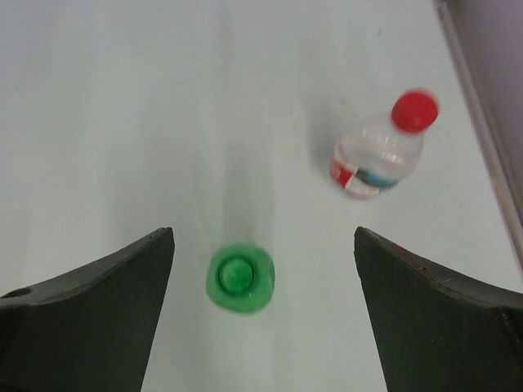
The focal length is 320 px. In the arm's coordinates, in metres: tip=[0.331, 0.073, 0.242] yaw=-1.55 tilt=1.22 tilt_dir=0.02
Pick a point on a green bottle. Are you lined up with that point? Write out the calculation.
Green bottle: pixel (239, 278)
Going straight down, the gripper lands at: (264, 259)
Gap right in the picture ≈ -0.017 m
Gap up in the picture ≈ -0.015 m
Picture right, in the arm's axes = (cos(yaw), sin(yaw)) = (cos(-1.55), sin(-1.55)) = (0.021, -1.000)
Picture up, in the arm's axes = (-sin(yaw), cos(yaw)) = (1.000, 0.021)
Move = gap right × picture right + gap up × picture up = -0.017 × (0.021, -1.000) + (-0.015) × (1.000, 0.021) = (-0.015, 0.017) m
Target = tip + move = (0.331, 0.073) + (-0.015, 0.017) = (0.316, 0.090) m
Distance to move = √((-0.015)² + 0.017²) = 0.023 m
Lined up (within 0.02 m)? 0.023 ≥ 0.02, so no
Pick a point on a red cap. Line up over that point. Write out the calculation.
Red cap: pixel (414, 111)
Going straight down, the gripper lands at: (264, 259)
Gap right in the picture ≈ 0.113 m
Gap up in the picture ≈ 0.104 m
Picture right, in the arm's axes = (cos(yaw), sin(yaw)) = (cos(-1.55), sin(-1.55)) = (0.021, -1.000)
Picture up, in the arm's axes = (-sin(yaw), cos(yaw)) = (1.000, 0.021)
Move = gap right × picture right + gap up × picture up = 0.113 × (0.021, -1.000) + 0.104 × (1.000, 0.021) = (0.106, -0.111) m
Target = tip + move = (0.331, 0.073) + (0.106, -0.111) = (0.437, -0.038) m
Distance to move = √(0.106² + (-0.111)²) = 0.153 m
Already lined up (within 0.02 m)? 0.153 ≥ 0.02, so no
